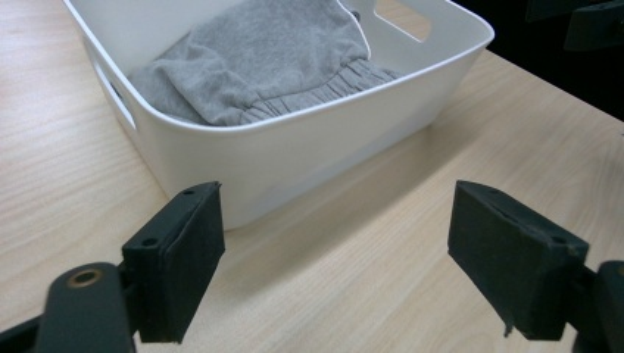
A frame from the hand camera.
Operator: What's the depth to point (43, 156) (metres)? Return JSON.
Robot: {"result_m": 0.216}
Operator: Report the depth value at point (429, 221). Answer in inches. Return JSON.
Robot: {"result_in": 9.3}
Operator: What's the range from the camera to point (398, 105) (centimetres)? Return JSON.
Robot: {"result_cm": 20.5}
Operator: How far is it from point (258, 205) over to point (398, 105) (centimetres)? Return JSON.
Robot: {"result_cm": 10.9}
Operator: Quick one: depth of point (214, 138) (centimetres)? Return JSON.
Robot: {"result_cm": 12.9}
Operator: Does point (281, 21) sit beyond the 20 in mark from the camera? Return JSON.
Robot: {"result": false}
